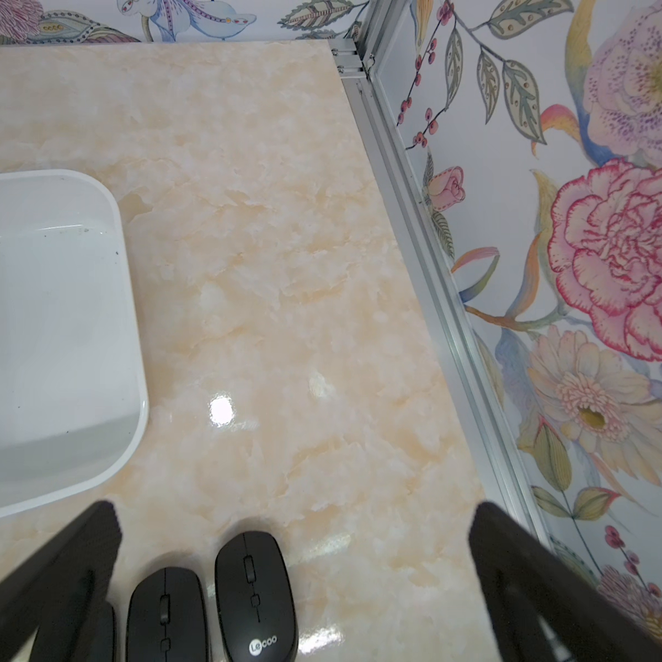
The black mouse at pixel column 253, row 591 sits 24.2 cm from the gripper's fingertips.
